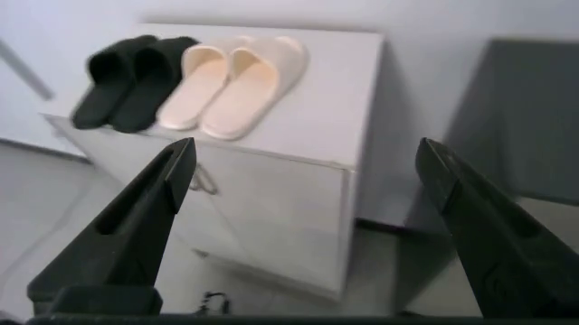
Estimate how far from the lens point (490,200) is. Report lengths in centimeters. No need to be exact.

9 centimeters

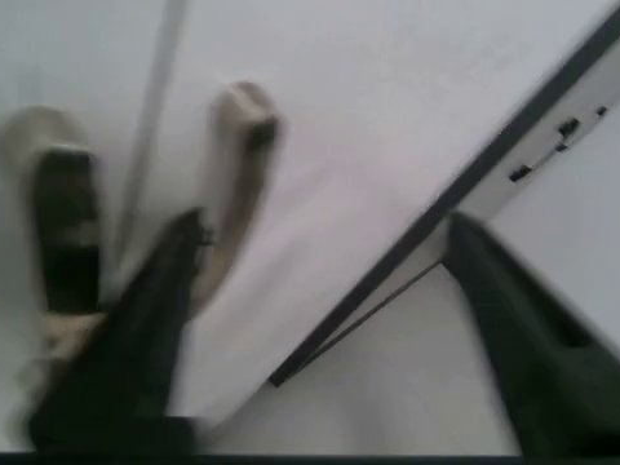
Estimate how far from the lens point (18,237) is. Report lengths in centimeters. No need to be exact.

10 centimeters

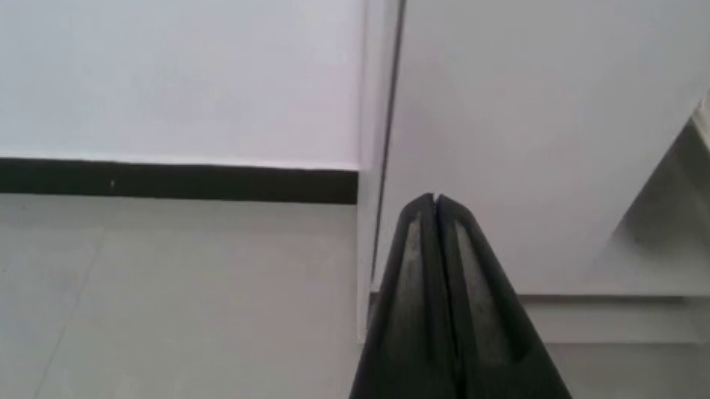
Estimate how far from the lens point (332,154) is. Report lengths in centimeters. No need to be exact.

78 centimeters

